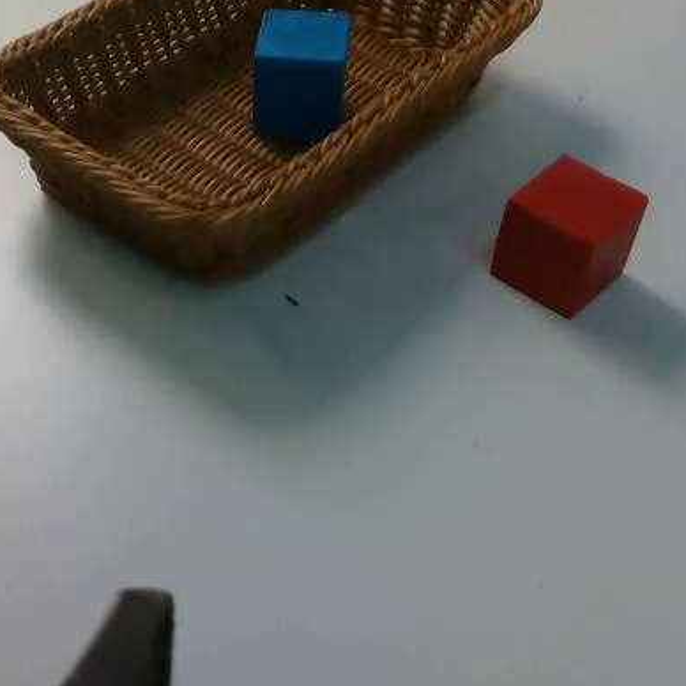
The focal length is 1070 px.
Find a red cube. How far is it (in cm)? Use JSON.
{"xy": [568, 228], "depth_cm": 51.0}
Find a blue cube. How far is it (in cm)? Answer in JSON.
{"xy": [301, 43], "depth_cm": 59.2}
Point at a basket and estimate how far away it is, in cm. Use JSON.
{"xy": [124, 99], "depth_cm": 64.5}
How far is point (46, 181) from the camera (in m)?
0.600
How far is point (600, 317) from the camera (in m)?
0.542
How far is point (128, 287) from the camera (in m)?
0.561
